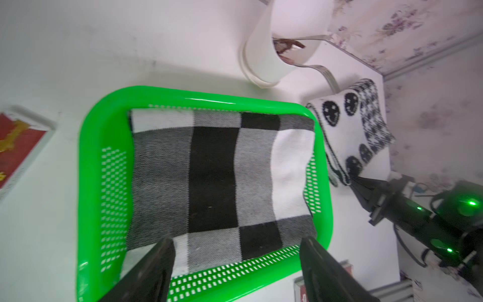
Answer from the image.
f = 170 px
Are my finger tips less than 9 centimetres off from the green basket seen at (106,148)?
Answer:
Nope.
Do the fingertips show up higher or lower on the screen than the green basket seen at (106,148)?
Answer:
Lower.
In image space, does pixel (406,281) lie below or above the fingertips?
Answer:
Below.
